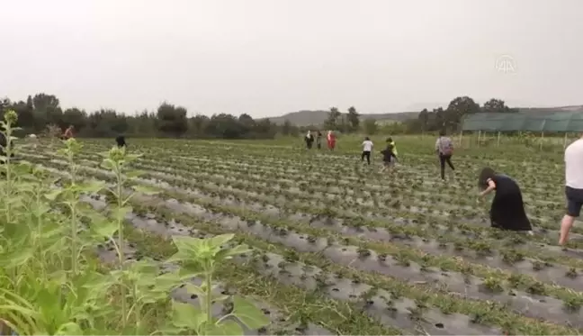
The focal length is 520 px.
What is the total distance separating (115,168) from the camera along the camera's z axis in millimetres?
1906

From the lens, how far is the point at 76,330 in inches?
54.2

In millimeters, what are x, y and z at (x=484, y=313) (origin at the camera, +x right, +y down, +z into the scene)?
(1518, 1139, 4070)

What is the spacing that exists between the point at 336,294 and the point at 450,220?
4.21m

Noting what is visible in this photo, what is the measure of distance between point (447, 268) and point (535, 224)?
3180 mm

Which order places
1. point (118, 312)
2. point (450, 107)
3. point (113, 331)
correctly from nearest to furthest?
point (113, 331) < point (118, 312) < point (450, 107)

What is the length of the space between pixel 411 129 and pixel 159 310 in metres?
44.8

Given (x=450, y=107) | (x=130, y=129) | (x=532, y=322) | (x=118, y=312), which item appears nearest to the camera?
(x=118, y=312)

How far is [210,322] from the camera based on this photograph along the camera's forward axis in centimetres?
147

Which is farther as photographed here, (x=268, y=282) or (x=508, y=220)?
(x=508, y=220)

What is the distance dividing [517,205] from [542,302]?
9.16 feet

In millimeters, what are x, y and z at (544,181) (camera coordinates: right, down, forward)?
(6791, 362, 13875)

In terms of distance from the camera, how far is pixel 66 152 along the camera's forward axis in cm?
263

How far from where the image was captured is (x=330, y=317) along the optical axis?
4031 millimetres

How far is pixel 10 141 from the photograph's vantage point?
10.9 feet

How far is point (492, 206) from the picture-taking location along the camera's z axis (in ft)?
24.1

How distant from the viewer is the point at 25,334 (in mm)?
1696

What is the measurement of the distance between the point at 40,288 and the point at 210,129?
1609 inches

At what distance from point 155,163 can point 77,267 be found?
624 inches

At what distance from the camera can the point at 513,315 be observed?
4113 mm

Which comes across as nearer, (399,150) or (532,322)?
(532,322)

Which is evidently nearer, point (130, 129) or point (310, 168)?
point (310, 168)

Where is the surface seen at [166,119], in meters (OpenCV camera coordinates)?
(-10.05, -3.92, 41.72)
